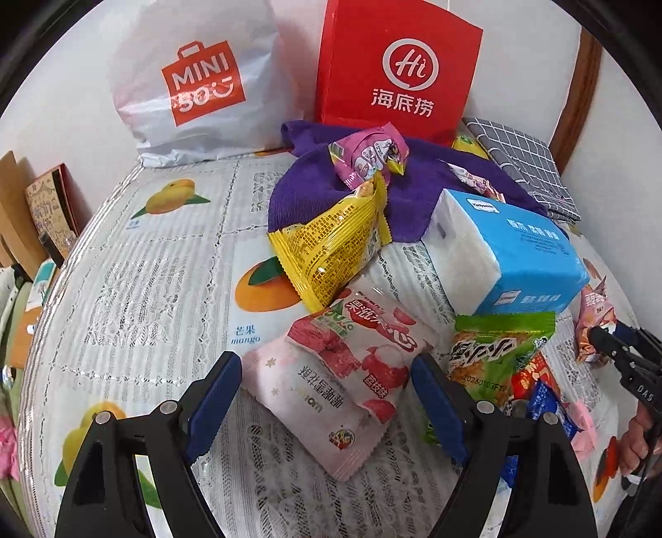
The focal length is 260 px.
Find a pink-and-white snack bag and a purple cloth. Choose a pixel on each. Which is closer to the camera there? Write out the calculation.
Pink-and-white snack bag: at (366, 339), depth ≈ 11.4 cm
Purple cloth: at (311, 187), depth ≈ 17.5 cm
Depths: 11.4 < 17.5
Answer: pink-and-white snack bag
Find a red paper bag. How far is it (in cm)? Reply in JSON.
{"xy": [396, 73], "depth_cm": 24.5}
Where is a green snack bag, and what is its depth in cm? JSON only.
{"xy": [495, 346], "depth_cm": 10.2}
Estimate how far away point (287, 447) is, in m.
0.100
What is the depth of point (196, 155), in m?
0.271
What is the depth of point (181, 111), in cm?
20.9
